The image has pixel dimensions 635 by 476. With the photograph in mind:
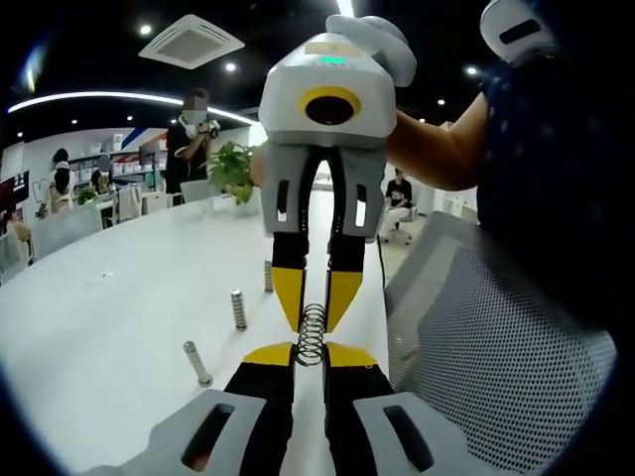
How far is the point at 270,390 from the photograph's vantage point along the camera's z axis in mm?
62

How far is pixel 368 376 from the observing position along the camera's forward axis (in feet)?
0.229

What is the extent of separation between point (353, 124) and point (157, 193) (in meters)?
3.232

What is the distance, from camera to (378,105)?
79 mm

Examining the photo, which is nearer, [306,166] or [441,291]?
[306,166]

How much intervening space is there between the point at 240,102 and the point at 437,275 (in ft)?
16.988

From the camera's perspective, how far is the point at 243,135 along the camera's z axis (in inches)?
192.35

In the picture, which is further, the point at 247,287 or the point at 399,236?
the point at 399,236

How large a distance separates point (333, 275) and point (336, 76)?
10.8cm

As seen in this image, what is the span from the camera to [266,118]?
9.4 cm

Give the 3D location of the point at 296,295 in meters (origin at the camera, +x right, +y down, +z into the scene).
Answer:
(-0.011, 0.031, 0.130)

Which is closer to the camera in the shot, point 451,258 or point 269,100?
point 269,100

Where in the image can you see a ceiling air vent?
(191,41)

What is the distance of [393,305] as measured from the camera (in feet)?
1.068

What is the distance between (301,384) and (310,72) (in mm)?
239

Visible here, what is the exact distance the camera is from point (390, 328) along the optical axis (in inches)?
11.49

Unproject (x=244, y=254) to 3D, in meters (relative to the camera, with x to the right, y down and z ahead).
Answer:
(-0.163, 0.020, 0.478)

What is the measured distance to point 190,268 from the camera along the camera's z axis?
39.0 cm
